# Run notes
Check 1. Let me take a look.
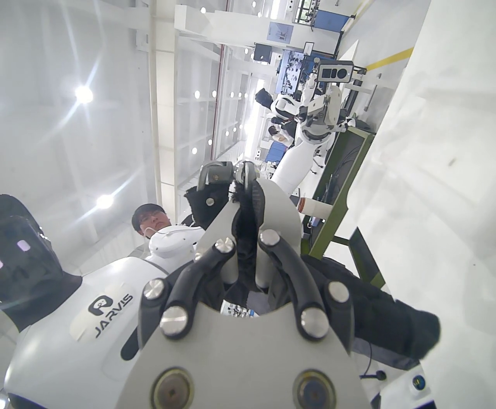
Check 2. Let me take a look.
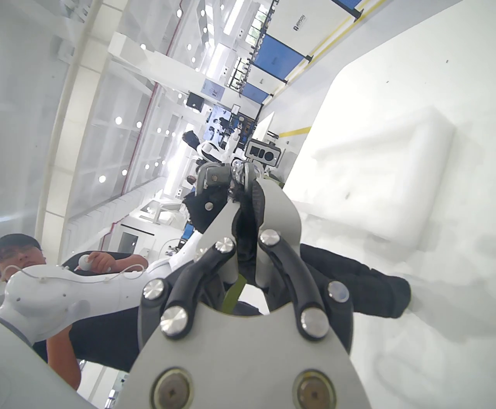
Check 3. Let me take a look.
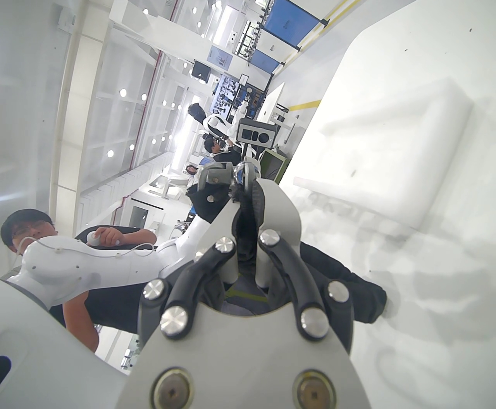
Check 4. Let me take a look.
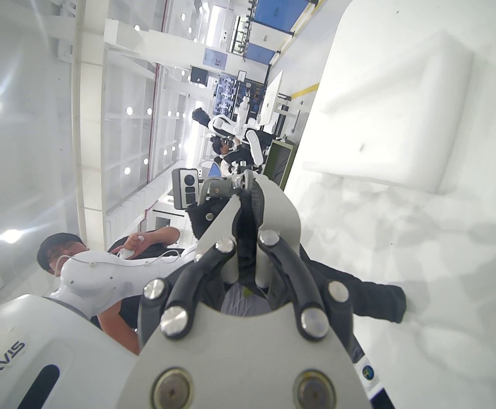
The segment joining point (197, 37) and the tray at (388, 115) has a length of 6.95 meters.
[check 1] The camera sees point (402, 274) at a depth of 0.30 meters.
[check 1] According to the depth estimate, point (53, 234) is 2.68 meters from the camera.
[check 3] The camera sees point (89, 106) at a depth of 3.06 meters.
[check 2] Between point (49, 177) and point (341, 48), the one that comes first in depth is point (341, 48).
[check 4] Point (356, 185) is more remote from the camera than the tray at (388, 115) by 0.05 meters.
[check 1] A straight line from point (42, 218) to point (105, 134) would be 1.60 meters long.
